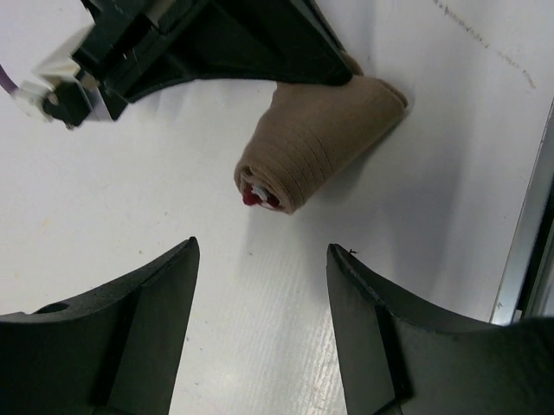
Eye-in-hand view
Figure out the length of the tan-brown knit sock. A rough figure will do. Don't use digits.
Nine centimetres.
